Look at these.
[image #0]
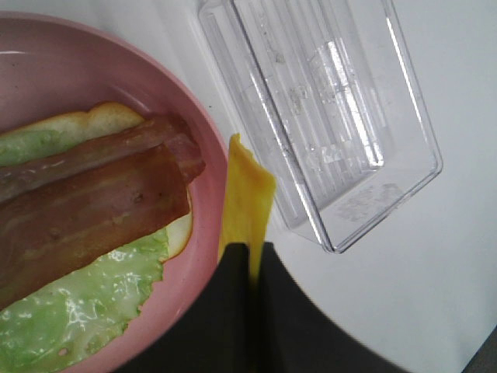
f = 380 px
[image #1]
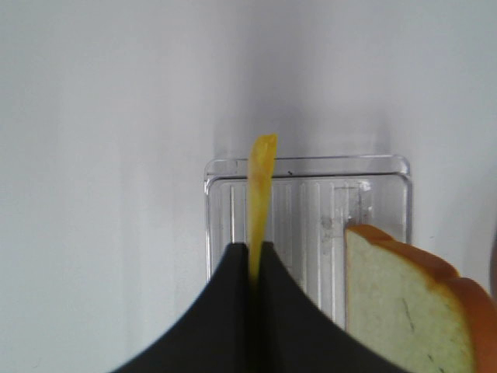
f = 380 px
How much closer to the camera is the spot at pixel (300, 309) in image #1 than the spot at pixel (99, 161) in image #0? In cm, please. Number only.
11.1

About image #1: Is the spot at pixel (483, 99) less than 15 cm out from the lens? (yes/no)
No

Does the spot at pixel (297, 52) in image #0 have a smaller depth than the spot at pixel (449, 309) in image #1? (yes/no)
No

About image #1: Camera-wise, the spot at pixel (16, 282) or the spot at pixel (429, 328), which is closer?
spot at pixel (429, 328)

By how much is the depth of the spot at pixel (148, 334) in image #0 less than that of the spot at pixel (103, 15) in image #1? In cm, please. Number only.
5.7

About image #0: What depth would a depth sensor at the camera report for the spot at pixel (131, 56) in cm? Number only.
20.7

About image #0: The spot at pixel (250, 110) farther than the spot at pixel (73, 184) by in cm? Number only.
9.2

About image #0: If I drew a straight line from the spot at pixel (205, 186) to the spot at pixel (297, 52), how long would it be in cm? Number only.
13.4

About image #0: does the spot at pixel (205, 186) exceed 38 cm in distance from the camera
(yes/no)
No

